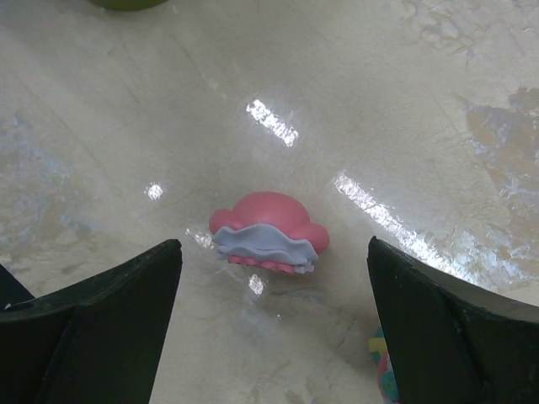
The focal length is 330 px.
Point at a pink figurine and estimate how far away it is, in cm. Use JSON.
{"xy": [268, 231], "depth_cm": 14.2}
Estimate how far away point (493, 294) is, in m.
0.087
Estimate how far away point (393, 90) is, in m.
0.198
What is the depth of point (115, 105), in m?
0.214
